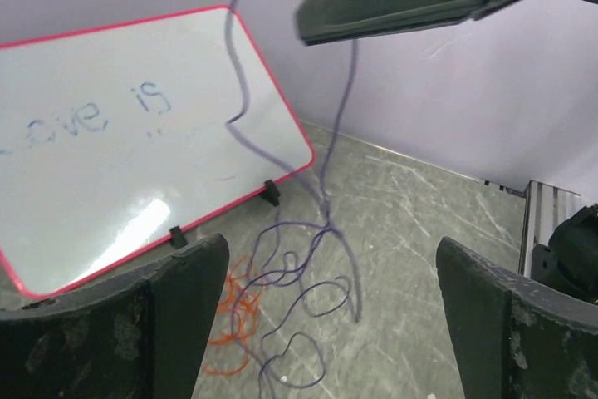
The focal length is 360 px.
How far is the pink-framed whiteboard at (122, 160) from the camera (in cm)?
47.8
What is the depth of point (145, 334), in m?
0.09
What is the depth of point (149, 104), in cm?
49.7
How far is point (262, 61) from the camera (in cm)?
59.3
